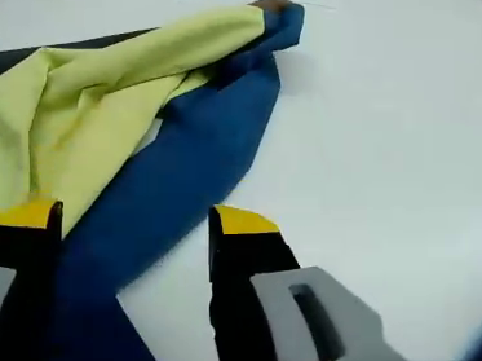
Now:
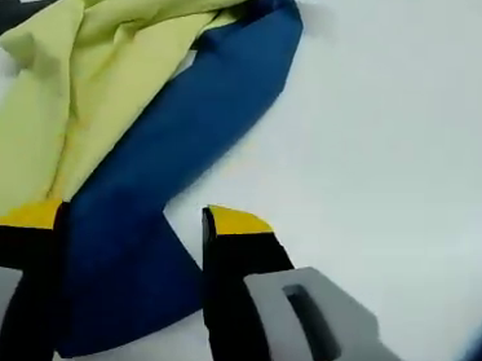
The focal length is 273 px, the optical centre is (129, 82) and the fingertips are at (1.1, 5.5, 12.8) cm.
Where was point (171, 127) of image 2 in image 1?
[135, 204]
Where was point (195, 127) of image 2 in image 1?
[162, 202]
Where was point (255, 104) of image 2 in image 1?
[227, 174]
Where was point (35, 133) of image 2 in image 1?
out of view
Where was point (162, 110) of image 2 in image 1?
[125, 187]
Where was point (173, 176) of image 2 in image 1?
[136, 257]
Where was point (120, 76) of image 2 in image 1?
[85, 144]
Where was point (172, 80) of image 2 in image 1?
[135, 156]
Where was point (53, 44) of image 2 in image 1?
[14, 115]
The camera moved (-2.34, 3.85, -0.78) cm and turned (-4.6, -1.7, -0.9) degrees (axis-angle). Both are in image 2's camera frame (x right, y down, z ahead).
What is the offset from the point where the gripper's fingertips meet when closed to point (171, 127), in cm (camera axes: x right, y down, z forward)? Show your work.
Same point in image 1: (135, 204)
Lens distortion: too large to triangulate
Estimated depth ≈ 16.4 cm
Right of the camera = (x − centre x) × depth / focal length = (171 − 129) × 16.4 / 273 = 2.5 cm
Down from the camera = (y − centre y) × depth / focal length = (127 − 82) × 16.4 / 273 = 2.7 cm
From the fingertips = (right, down, depth) − fingertips = (2.5, 2.7, 16.4) − (1.1, 5.5, 12.8) = (1.4, -2.8, 3.6) cm
Is that point where the fingertips would close? no
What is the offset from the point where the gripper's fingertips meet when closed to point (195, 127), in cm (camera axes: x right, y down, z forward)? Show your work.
Same point in image 1: (162, 202)
Lens distortion: too large to triangulate
Estimated depth ≈ 16.1 cm
Right of the camera = (x − centre x) × depth / focal length = (195 − 129) × 16.1 / 273 = 3.9 cm
Down from the camera = (y − centre y) × depth / focal length = (127 − 82) × 16.1 / 273 = 2.7 cm
From the fingertips = (right, down, depth) − fingertips = (3.9, 2.7, 16.1) − (1.1, 5.5, 12.8) = (2.8, -2.8, 3.3) cm
Is that point where the fingertips would close? no
